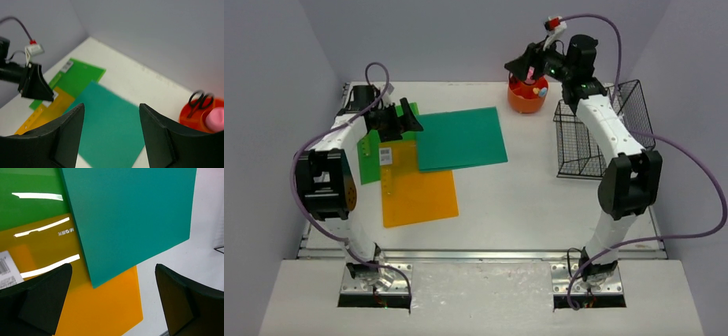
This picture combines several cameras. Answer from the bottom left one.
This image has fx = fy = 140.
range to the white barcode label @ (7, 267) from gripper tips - 0.14m
